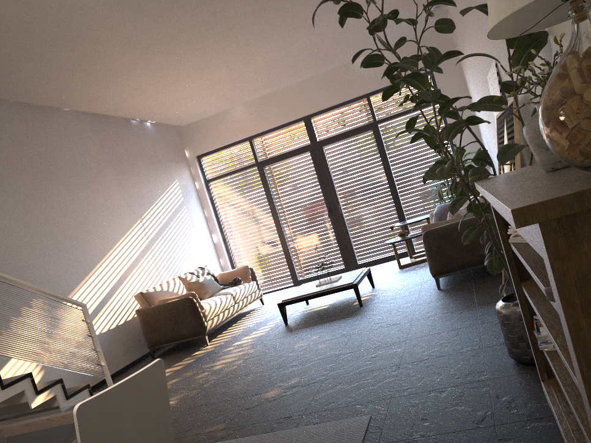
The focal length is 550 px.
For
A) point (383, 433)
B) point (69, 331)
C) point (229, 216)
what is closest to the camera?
point (383, 433)

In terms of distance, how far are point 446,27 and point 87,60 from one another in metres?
3.78

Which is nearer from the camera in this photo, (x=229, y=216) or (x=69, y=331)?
(x=69, y=331)

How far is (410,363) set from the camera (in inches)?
155

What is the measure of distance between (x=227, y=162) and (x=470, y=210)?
755cm

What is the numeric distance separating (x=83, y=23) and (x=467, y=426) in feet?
14.5

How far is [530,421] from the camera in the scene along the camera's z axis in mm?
2567

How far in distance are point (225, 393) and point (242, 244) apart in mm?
6000

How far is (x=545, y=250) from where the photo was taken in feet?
3.54

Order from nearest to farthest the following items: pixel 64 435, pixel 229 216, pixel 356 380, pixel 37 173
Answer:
pixel 64 435 < pixel 356 380 < pixel 37 173 < pixel 229 216

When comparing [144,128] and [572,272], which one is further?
[144,128]

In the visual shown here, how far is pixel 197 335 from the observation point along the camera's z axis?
6998mm

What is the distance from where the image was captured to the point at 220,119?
401 inches

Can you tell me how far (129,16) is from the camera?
5017 mm

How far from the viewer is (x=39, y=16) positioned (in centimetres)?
451

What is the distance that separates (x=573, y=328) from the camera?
1070 millimetres

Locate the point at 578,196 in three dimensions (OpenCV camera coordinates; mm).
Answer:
(525, -46, 1012)

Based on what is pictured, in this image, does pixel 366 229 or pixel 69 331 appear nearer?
pixel 69 331

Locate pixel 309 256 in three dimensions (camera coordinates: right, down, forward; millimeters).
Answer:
(270, 650, 10148)

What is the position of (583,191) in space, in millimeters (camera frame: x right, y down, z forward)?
(534, -55, 1009)

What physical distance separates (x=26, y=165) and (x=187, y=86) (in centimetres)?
238

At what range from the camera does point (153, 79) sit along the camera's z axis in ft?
22.7

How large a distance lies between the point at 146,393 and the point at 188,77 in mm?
5985
